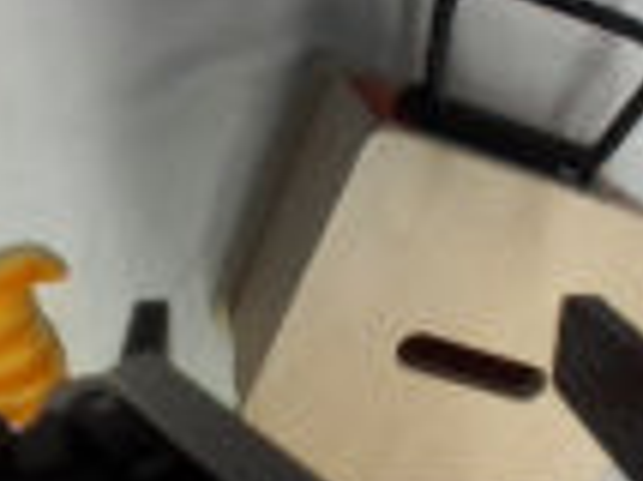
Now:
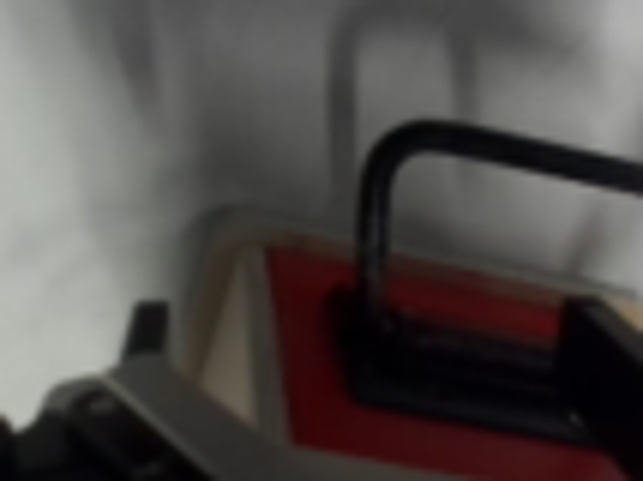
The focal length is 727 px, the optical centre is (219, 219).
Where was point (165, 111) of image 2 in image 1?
out of view
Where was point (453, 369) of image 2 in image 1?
[485, 132]
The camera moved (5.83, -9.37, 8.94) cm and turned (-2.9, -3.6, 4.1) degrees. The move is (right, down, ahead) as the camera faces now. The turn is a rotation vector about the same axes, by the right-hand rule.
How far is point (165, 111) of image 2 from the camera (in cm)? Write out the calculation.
Same point in image 1: out of view, so can't triangulate
Estimated depth ≈ 21.7 cm
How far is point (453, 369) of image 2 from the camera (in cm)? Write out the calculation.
Same point in image 1: (485, 132)
Lens distortion: small
With the camera's turn undone = (485, 132) rotated by (2.9, 3.6, -4.1) degrees = (532, 71)
Parallax in y = 71 − 369 = -298 px
Pixels from centre = 71 − 219 = -148 px
Depth = (focal length × move down − pixels from centre × move ahead) ÷ parallax = (727 × (-9.37) − (-148) × 8.94) ÷ (-298) = (-6811.99 − (-1323.12)) ÷ (-298) = -5488.87 ÷ (-298) = 18.4 cm
